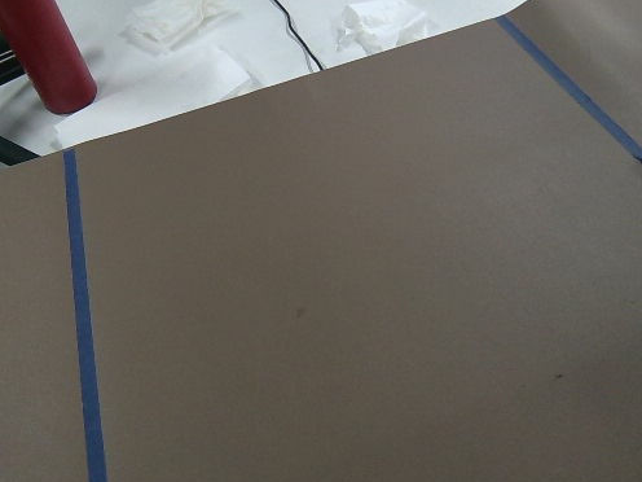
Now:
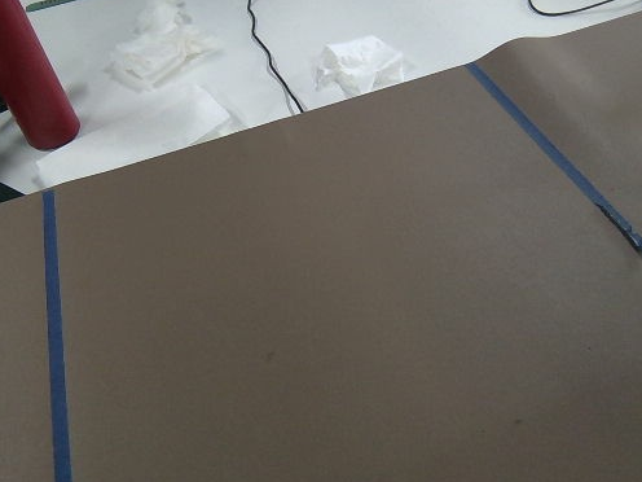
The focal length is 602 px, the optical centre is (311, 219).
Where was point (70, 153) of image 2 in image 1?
[88, 116]
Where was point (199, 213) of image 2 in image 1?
[224, 170]
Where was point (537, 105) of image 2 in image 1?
[572, 57]
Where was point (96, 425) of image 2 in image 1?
[125, 381]
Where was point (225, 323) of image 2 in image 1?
[253, 279]
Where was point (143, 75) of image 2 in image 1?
[159, 38]
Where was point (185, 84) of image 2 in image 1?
[203, 47]
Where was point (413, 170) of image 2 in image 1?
[443, 125]
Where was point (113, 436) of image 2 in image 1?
[142, 391]
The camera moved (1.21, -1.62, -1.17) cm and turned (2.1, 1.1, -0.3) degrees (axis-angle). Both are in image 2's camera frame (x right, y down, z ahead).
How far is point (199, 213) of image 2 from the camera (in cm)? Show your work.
Same point in image 1: (224, 170)
Lens distortion: small
Corrected for the turn = (224, 170) rotated by (-2.1, -1.1, 0.3) degrees = (213, 192)
Disparity in y = 192 - 213 = -21 px
Pixels from centre = 192 - 219 = -27 px
Depth = (focal length * move down - pixels from centre * move ahead) / disparity = (602 * (-1.62) - (-27) * (-1.17)) / (-21) = (-975.24 - 31.59) / (-21) = -1006.83 / (-21) = 47.9 cm
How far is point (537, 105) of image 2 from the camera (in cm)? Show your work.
Same point in image 1: (572, 57)
Lens distortion: small
Corrected for the turn = (572, 57) rotated by (-2.1, -1.1, 0.3) degrees = (557, 83)
Disparity in y = 83 - 105 = -22 px
Pixels from centre = 83 - 219 = -136 px
Depth = (focal length * move down - pixels from centre * move ahead) / disparity = (602 * (-1.62) - (-136) * (-1.17)) / (-22) = (-975.24 - 159.12) / (-22) = -1134.36 / (-22) = 51.6 cm
